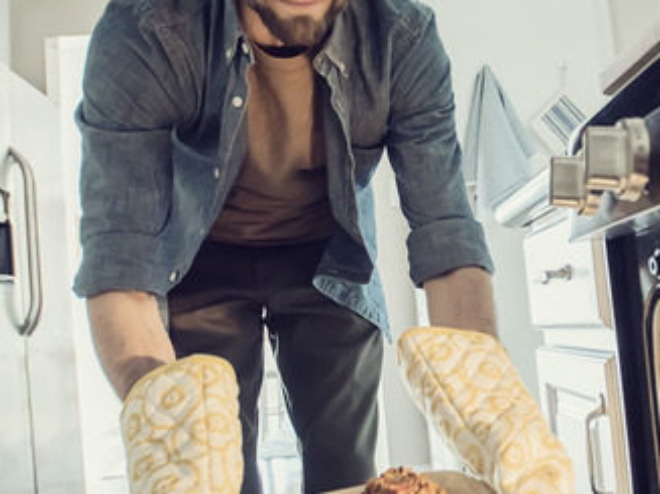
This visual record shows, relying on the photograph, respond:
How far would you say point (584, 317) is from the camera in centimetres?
105

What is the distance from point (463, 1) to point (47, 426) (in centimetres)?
215

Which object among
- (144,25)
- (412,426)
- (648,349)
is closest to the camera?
(648,349)

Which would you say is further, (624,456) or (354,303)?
(354,303)

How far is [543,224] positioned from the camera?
1.29m

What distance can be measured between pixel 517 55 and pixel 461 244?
5.66ft

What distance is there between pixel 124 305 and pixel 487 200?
5.32 ft

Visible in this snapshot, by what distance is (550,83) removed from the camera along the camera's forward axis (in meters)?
2.59

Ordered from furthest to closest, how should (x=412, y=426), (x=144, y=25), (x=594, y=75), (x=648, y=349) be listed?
1. (x=412, y=426)
2. (x=594, y=75)
3. (x=144, y=25)
4. (x=648, y=349)

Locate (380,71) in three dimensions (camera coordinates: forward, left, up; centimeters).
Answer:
(117, -8, 27)

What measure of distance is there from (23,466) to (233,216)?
1.97 meters

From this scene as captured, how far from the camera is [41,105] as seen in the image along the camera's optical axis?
3274 millimetres

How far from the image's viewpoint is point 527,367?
2.34 m

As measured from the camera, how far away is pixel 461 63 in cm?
263

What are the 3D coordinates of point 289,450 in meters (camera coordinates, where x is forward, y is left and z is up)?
(4.53, 0.20, -1.15)

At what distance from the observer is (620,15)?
266 cm

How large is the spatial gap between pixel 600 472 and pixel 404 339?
1.40 ft

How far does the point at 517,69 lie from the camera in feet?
8.51

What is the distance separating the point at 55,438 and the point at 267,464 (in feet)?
4.43

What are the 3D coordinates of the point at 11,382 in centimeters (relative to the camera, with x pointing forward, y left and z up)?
(281, 104, -45)

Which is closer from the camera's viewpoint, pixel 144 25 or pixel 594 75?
pixel 144 25

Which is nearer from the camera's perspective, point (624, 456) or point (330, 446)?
point (624, 456)

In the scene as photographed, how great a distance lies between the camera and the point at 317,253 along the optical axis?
1262 mm
